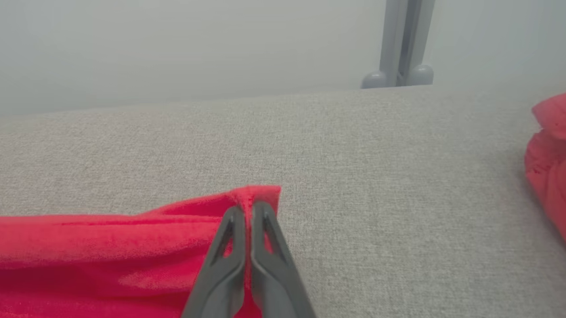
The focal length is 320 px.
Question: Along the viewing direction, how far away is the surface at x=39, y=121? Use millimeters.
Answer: roughly 340 mm

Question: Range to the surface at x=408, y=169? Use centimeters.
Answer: roughly 21.9 cm

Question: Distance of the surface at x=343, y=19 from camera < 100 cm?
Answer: yes

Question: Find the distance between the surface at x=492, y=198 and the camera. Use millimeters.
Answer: roughly 197 mm

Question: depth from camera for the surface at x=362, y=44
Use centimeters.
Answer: roughly 56.0 cm

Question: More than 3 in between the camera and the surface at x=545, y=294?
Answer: yes

